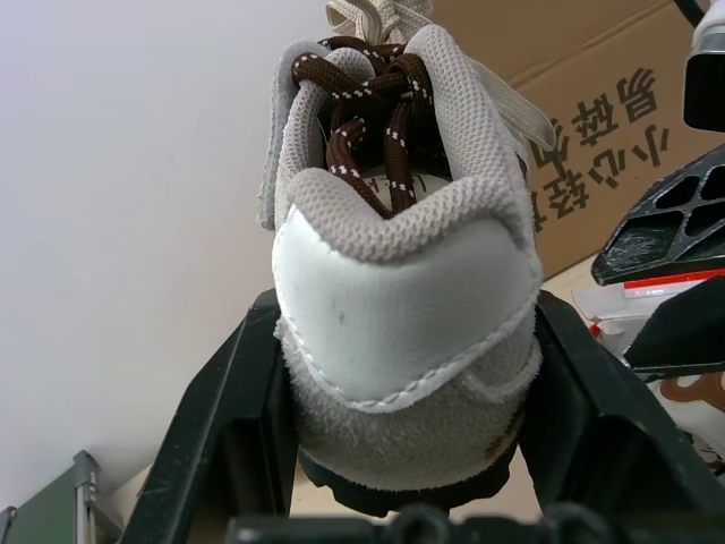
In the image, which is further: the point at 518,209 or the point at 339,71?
the point at 339,71

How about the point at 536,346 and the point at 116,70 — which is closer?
the point at 536,346

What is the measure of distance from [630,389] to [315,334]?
4.5 cm

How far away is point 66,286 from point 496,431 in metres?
0.604

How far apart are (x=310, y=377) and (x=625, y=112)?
53.2 centimetres

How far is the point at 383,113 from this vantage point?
0.277ft

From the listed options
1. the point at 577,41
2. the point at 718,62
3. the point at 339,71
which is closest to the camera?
the point at 339,71

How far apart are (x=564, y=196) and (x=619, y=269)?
41.6cm

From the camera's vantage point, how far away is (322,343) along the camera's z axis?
0.061 m

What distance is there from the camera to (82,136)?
1.646 ft

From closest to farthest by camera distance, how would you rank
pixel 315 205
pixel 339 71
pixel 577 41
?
1. pixel 315 205
2. pixel 339 71
3. pixel 577 41

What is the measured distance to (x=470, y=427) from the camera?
66 mm

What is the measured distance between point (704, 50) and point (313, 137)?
0.504ft

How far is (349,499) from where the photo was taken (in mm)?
75

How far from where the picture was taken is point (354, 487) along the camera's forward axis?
0.243ft

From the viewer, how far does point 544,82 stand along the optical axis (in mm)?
451

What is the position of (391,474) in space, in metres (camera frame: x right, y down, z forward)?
(0.005, 0.032, 0.071)

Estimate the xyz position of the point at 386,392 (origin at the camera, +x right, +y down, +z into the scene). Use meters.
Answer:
(0.003, 0.016, 0.060)

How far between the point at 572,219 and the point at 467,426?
19.22 inches

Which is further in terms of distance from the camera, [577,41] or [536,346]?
[577,41]

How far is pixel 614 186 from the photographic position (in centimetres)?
48.9

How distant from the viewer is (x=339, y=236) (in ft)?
0.186

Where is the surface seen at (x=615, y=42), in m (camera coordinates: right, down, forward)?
(0.259, -0.237, 0.448)
